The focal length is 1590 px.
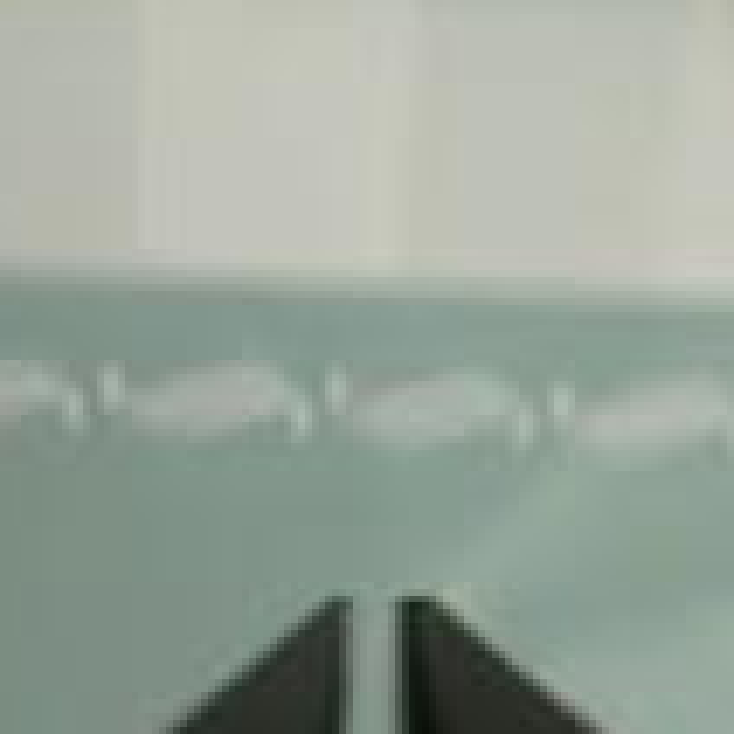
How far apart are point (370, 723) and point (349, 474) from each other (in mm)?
50

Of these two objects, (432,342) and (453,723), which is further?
(432,342)

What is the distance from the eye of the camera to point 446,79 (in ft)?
0.81

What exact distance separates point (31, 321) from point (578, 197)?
0.297 ft

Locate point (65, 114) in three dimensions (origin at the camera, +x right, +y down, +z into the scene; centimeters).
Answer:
(-4.6, -3.9, 24.4)

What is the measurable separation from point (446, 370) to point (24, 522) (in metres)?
0.08

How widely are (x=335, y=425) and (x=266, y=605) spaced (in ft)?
0.12

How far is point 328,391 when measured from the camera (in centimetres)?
26.4

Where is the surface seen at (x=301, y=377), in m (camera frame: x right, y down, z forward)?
(-0.011, 0.002, 0.263)

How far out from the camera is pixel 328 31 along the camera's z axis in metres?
0.24

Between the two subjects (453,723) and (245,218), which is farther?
(245,218)

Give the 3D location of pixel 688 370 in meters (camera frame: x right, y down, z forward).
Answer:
(0.054, 0.001, 0.267)

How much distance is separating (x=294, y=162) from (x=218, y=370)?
3.7 centimetres

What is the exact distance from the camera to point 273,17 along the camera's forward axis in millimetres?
240

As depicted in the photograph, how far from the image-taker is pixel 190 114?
0.24 meters

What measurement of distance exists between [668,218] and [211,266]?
0.244 feet

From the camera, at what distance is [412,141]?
0.25 metres

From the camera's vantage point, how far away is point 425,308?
0.852 ft

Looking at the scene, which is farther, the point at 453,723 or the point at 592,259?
the point at 592,259

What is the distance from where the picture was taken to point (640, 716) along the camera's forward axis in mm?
290

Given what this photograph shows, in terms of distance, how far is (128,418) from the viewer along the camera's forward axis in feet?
0.86
